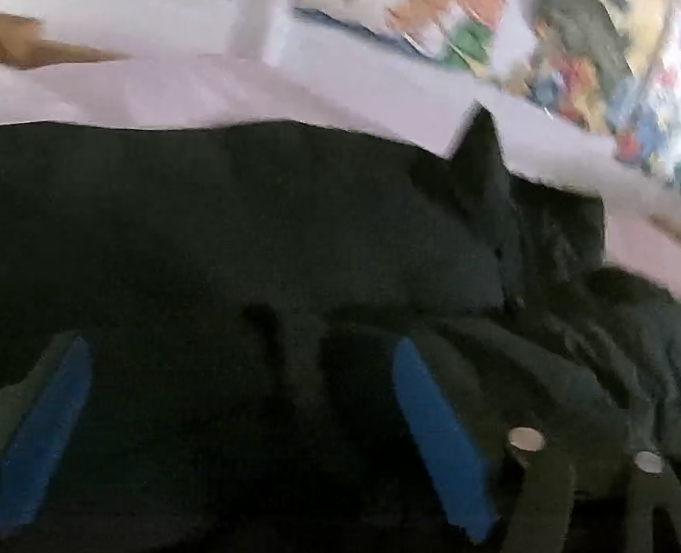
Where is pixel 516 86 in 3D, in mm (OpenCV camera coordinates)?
(251, -244, 586)

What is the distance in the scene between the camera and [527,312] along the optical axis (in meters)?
0.36

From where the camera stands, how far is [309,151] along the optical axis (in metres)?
0.30

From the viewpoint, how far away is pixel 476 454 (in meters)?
0.08

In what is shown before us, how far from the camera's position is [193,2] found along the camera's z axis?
18.80 inches

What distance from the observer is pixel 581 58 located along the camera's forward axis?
566 mm

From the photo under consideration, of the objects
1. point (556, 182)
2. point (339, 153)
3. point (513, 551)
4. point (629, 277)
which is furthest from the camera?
point (556, 182)

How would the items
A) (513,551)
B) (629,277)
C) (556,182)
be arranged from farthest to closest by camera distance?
(556,182)
(629,277)
(513,551)

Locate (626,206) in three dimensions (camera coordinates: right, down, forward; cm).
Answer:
(50.5, -9.8, 72.1)

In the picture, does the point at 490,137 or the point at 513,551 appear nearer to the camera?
the point at 513,551

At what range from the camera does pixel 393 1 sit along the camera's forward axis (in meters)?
0.50

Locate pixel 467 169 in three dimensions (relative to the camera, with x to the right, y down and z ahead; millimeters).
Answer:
(109, -86, 388)

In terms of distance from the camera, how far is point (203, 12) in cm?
48.6

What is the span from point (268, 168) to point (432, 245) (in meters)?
0.13

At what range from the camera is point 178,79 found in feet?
1.15

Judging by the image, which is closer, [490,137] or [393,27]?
[490,137]

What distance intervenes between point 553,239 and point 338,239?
27.9 centimetres

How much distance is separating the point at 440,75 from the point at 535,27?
0.508 feet

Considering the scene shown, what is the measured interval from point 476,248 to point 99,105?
0.30 meters

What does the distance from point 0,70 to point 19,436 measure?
1.059ft

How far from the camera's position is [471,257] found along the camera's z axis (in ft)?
1.17

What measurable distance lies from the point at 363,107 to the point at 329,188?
32.8cm

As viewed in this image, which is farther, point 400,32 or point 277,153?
point 400,32
